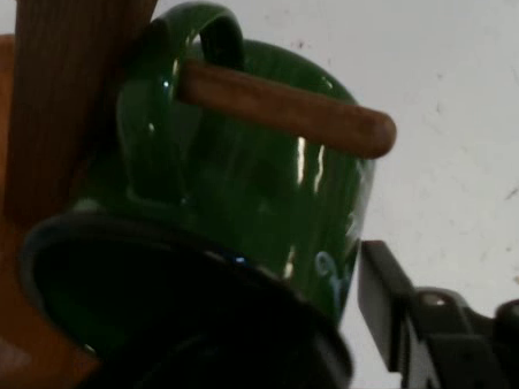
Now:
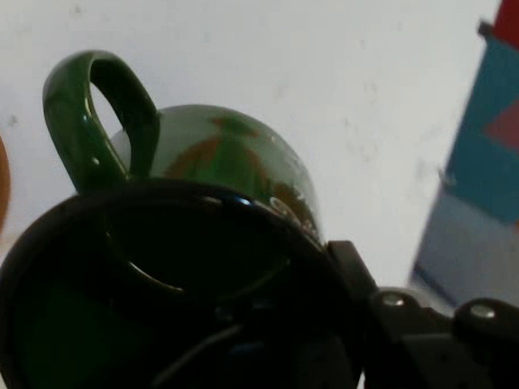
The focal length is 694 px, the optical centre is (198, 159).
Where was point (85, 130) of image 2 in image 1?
moved
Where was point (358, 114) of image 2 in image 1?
out of view
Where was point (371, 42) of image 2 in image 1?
out of view
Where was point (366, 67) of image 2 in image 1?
out of view
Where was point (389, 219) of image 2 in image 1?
out of view
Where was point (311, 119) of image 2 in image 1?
out of view
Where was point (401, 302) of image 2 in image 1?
on the gripper
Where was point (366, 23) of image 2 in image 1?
out of view
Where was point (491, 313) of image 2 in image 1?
on the gripper
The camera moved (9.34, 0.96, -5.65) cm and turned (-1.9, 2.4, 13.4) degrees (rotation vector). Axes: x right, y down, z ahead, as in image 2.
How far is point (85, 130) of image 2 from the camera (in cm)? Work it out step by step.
In image 1: it moved, so can't triangulate
Depth by eye ≈ 14.9 cm
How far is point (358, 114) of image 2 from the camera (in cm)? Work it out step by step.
In image 1: out of view, so can't triangulate
Depth by eye ≈ 41.9 cm
